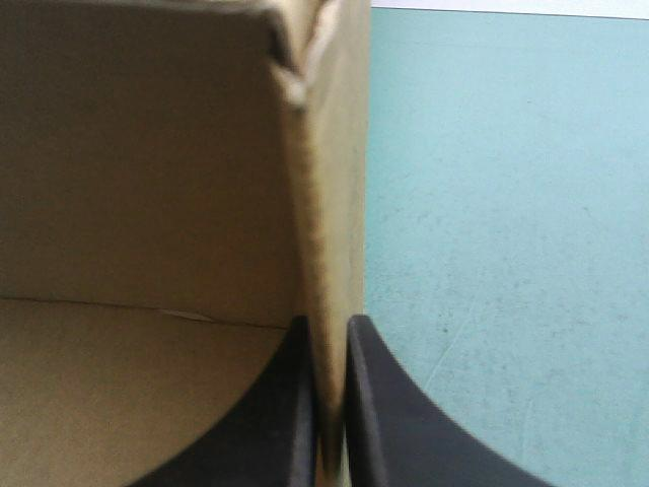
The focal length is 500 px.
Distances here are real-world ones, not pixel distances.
The direct distance between the point at [576, 19] and the point at [385, 401] works out to forty-five centimetres.
When the point at [576, 19] and the point at [530, 356] are compared by camera distance, the farther is the point at [576, 19].
In camera coordinates, the point at [385, 401] has a depth of eight centimetres.
The camera's distance to the point at [561, 347] is greater than its distance to the point at [240, 445] by eighteen centimetres.
The image puts the point at [498, 299] at a depth of twenty-seven centimetres.
In this image, the depth of the point at [542, 113] is roughly thirty-six centimetres.
As the crow flies, the point at [240, 445] to the point at [542, 113] is thirty-five centimetres.
